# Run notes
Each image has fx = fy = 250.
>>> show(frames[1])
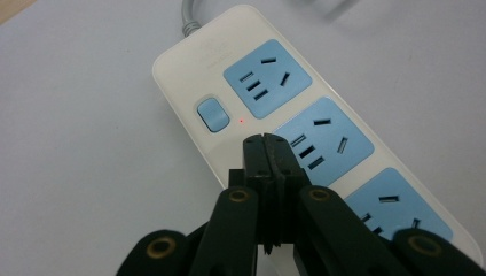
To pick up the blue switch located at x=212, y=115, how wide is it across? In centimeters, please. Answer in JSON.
{"result_cm": 1}
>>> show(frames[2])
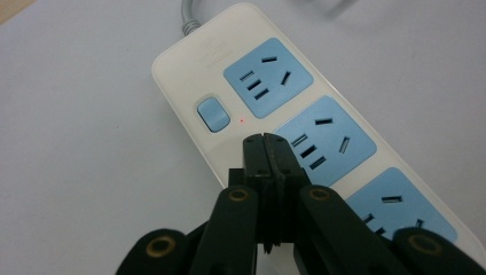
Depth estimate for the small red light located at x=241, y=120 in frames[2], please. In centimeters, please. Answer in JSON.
{"result_cm": 12}
